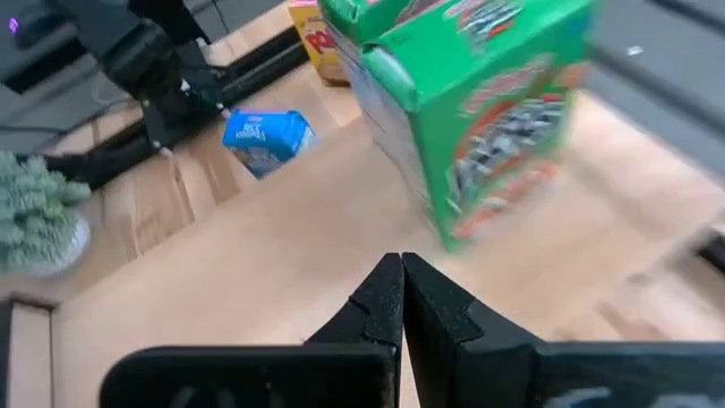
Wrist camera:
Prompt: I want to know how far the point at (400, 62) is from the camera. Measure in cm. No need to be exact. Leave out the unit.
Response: 12

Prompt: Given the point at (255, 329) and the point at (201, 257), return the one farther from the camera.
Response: point at (201, 257)

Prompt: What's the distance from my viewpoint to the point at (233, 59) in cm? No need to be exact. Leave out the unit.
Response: 62

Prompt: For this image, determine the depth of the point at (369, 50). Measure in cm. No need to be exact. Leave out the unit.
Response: 13

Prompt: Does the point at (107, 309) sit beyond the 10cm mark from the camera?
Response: yes

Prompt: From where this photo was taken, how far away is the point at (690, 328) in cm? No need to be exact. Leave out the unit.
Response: 29

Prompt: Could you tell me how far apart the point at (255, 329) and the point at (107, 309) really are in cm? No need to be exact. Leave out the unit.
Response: 12

